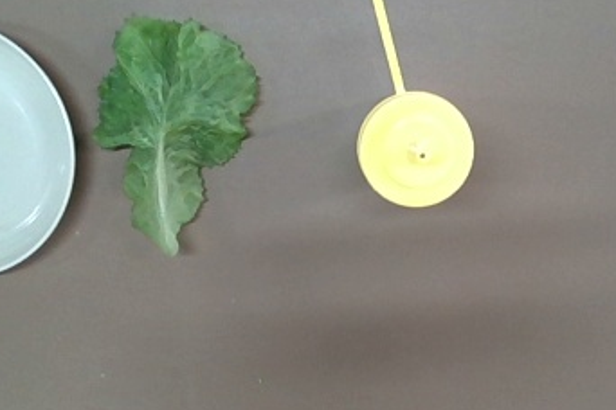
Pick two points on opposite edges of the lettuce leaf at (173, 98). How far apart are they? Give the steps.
Actual size ≈ 13.3 cm
Opposite edges: (124, 181), (214, 31)
Size in pixels = √((214 - 124)² + (181 - 31)²) = 175 px
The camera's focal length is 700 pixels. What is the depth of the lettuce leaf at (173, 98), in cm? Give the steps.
Depth = focal length × actual size / size in pixels = 700 × 13.3 / 175 = 53.2 cm
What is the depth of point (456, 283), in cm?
55.2
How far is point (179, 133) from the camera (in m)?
0.526
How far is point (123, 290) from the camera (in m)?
0.563
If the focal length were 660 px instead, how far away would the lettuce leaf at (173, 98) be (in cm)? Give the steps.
Depth = focal length × actual size / size in pixels = 660 × 13.3 / 175 = 50.2 cm
